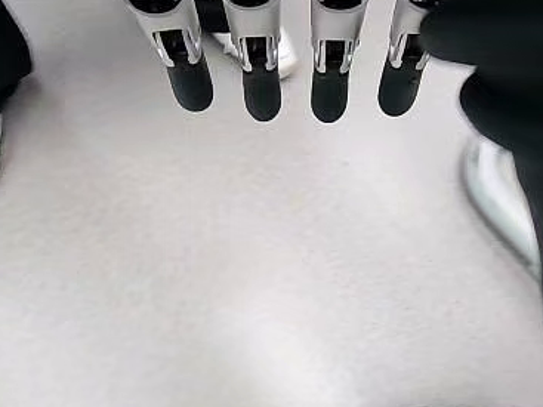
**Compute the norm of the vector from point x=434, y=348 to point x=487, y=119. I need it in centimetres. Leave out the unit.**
60.8

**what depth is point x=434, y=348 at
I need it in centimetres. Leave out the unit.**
62.1

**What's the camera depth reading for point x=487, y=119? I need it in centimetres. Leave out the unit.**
8.8

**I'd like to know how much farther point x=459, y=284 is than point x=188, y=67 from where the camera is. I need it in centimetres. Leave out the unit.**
51.1

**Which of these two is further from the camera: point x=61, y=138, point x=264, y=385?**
point x=61, y=138

